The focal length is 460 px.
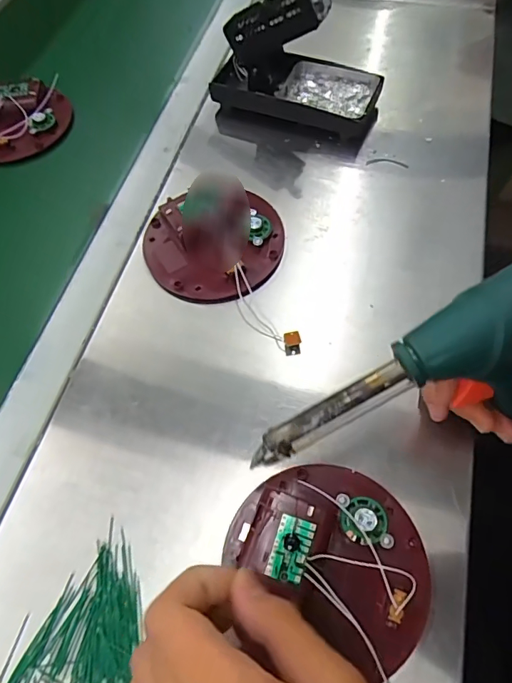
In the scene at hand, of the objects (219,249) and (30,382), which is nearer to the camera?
(30,382)

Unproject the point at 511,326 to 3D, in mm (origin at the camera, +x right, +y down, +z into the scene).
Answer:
(122, -7, 217)

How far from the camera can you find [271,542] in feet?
0.887

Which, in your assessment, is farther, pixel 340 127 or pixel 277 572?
pixel 340 127

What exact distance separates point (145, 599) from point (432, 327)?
230mm

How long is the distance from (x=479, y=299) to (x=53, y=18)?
3.629 feet

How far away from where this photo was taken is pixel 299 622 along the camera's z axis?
0.206 m

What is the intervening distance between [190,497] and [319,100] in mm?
404

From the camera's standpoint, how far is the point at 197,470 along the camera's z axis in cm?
31.4

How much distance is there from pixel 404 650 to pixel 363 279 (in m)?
0.258

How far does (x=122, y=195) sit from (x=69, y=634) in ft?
1.191

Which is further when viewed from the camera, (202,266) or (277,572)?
(202,266)

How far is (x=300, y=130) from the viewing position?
471mm

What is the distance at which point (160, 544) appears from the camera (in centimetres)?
29.2

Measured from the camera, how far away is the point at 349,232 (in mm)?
403

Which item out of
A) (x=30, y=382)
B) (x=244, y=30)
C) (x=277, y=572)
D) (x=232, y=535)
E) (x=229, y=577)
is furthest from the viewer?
(x=244, y=30)

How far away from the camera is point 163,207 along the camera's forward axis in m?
0.407

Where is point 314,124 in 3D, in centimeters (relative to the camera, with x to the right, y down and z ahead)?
(5.9, -21.8, 45.9)

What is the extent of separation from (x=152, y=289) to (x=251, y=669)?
0.936 feet

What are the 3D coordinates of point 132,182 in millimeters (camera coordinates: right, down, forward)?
(-123, -159, 457)

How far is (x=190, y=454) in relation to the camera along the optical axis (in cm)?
32.1

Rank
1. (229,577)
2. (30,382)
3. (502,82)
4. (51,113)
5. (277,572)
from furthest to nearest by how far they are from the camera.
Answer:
(502,82) > (51,113) > (30,382) > (277,572) > (229,577)

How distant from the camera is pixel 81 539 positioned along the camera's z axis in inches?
11.71
